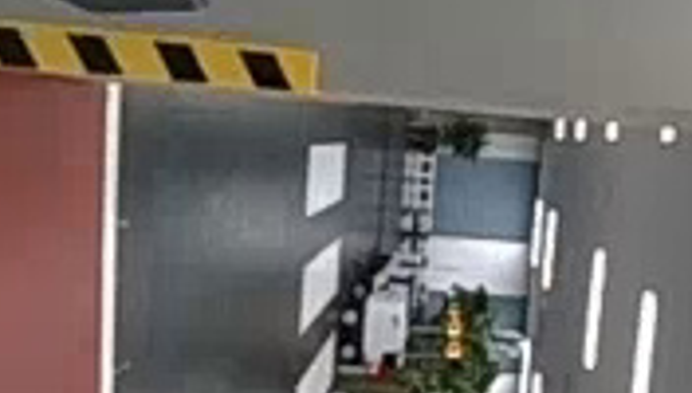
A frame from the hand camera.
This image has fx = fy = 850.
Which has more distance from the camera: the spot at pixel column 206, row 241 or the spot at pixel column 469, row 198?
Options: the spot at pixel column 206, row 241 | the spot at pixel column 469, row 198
the spot at pixel column 469, row 198
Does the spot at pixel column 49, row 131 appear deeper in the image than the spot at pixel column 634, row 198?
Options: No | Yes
No
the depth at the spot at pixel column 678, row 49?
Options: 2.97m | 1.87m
1.87m
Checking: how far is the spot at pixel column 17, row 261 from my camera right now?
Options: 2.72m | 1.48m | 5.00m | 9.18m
2.72m
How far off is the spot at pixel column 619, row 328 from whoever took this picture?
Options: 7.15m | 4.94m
7.15m
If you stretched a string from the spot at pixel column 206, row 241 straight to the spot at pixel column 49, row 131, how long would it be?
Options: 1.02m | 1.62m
1.62m
